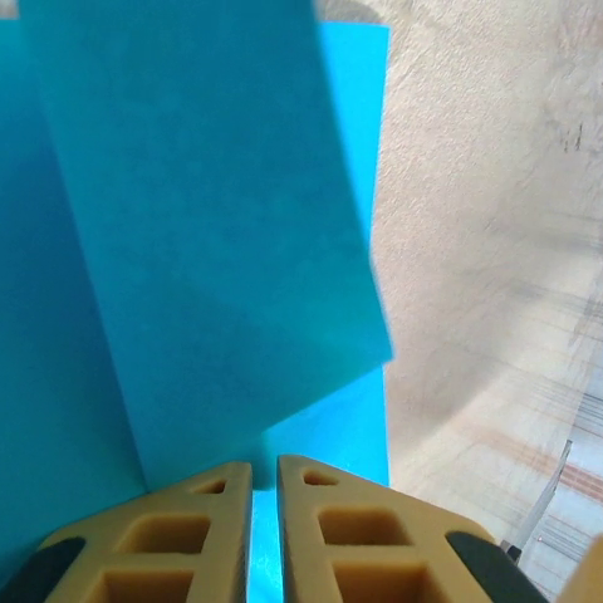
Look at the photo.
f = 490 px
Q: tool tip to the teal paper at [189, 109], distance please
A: Looks like 6.8 cm.
